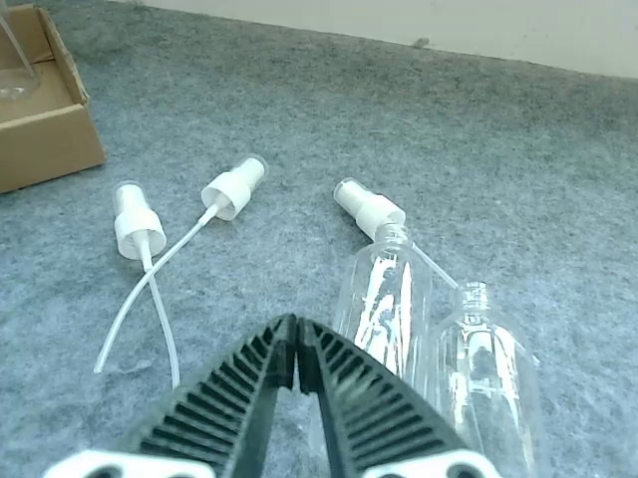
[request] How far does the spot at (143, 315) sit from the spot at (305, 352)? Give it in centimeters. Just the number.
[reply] 12.9
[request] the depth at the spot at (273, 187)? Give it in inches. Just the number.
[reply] 10.9
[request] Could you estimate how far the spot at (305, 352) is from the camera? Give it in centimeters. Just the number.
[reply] 11.5
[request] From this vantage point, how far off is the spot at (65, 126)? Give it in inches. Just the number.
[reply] 9.8
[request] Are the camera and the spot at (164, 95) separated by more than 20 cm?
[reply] yes
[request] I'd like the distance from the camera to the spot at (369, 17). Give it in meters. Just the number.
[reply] 0.404
